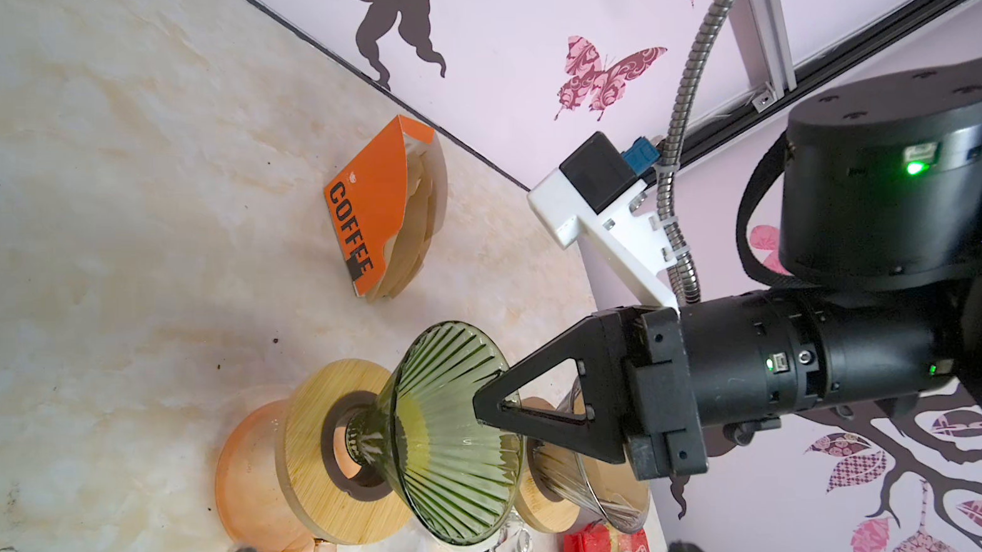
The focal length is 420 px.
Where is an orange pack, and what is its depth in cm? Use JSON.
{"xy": [387, 194], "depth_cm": 37.1}
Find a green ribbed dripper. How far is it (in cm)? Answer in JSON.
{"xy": [449, 463], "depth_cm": 23.0}
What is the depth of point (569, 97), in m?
0.714
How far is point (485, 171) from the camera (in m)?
0.715
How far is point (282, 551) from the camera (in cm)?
27.3
